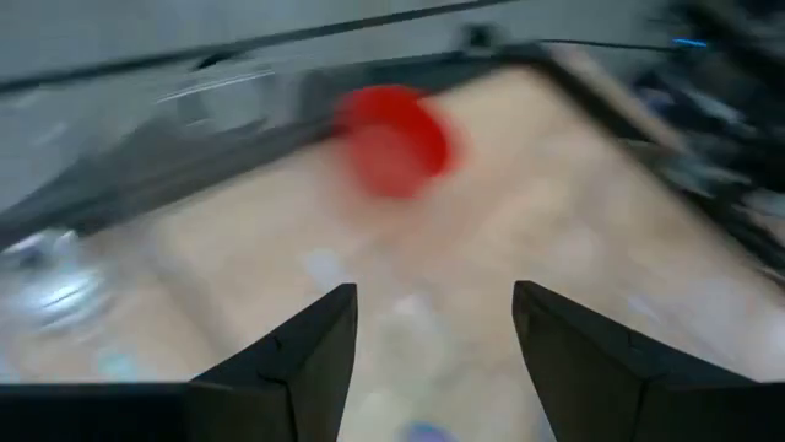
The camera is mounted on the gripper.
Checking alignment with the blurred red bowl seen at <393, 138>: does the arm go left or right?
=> Left.
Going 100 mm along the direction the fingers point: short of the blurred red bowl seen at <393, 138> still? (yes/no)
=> Yes.
